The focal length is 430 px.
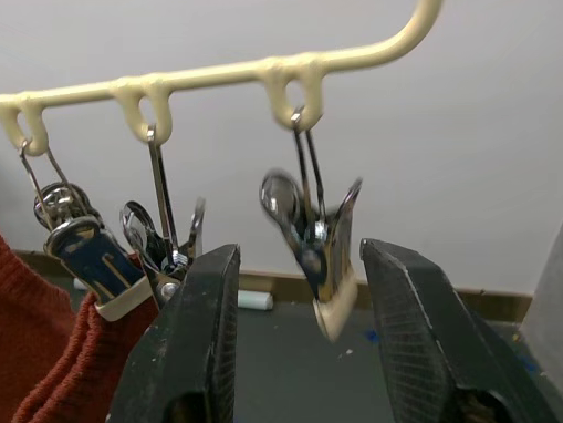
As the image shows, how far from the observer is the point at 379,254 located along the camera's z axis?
0.096 meters

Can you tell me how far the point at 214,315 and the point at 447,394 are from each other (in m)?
0.037

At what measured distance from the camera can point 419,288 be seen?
0.076m

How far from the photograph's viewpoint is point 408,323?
0.252 feet

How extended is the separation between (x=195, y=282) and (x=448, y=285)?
45 millimetres

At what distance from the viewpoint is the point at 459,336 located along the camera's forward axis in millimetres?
67

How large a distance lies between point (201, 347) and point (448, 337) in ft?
0.123

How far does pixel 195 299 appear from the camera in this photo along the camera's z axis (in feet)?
0.244

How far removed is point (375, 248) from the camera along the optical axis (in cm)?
10.1

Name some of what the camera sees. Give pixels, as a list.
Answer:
- empty clip (311, 246)

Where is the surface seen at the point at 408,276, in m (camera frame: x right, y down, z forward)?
(0.023, 0.012, 0.080)

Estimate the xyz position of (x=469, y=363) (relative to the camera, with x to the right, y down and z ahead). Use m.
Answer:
(0.027, 0.022, 0.063)

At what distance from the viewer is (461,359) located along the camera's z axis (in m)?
0.063

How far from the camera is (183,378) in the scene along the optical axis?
0.061 m
